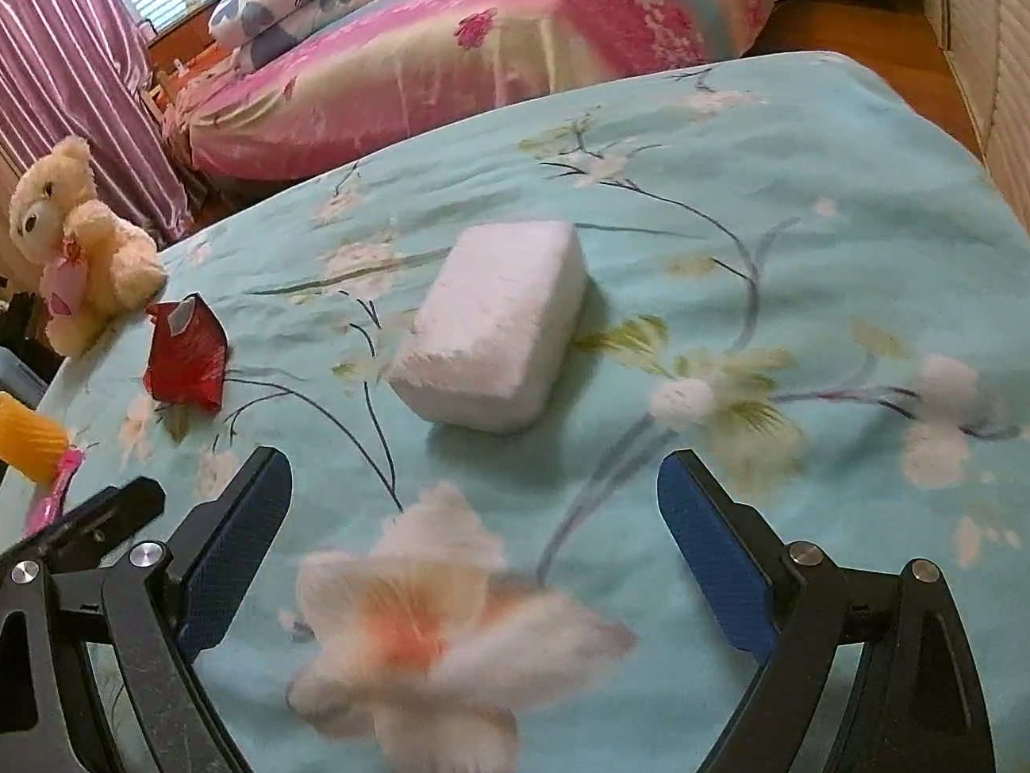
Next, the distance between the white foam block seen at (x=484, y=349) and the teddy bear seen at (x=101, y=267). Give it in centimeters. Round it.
46 centimeters.

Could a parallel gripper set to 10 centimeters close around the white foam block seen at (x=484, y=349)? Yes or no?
Yes.

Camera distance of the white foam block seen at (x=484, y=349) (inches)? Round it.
6 inches.

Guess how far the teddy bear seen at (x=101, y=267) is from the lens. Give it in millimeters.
390 millimeters.

